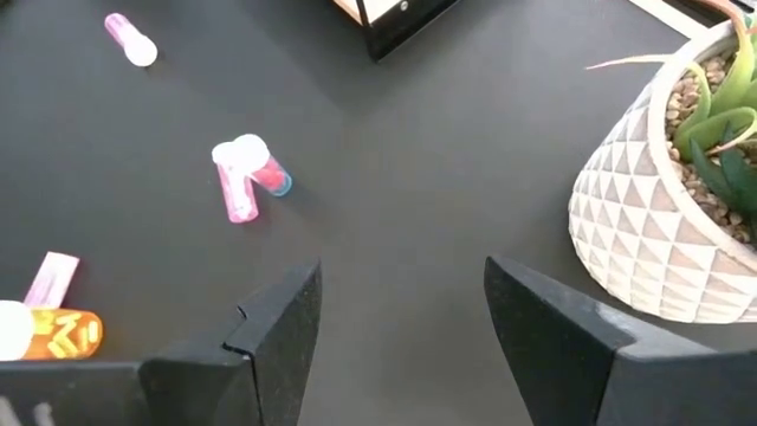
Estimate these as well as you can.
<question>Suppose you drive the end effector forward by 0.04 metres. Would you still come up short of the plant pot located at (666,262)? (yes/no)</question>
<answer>yes</answer>
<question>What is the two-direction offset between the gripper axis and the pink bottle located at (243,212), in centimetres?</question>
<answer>left: 11.6 centimetres, down: 5.2 centimetres</answer>
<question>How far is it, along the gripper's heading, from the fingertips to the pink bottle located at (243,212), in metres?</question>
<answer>0.189 metres</answer>
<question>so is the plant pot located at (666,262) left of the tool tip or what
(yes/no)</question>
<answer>no</answer>
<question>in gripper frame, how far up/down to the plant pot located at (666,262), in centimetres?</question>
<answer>down: 2.7 centimetres</answer>
